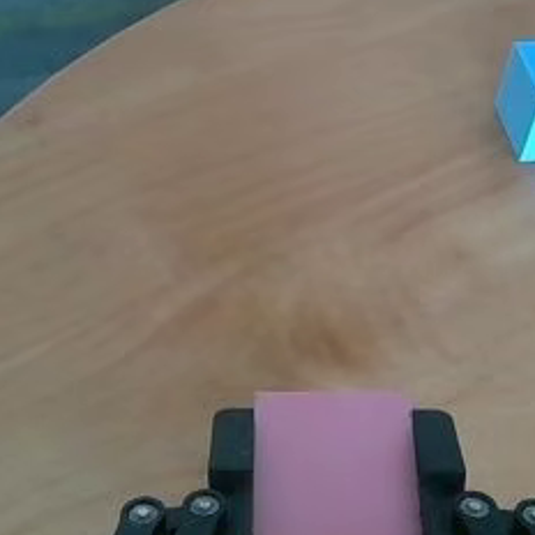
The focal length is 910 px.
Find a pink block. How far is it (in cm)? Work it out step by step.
Location: (335, 506)
Edge pixels: (254, 493), (416, 493)
Apparent size = 416 - 254 = 162 px
Physical size ~ 2.8 cm
Depth = focal length * physical size / apparent size = 910 * 2.8 / 162 = 15.7 cm
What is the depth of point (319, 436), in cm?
16.5
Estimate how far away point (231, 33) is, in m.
0.363
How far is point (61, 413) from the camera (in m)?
0.249
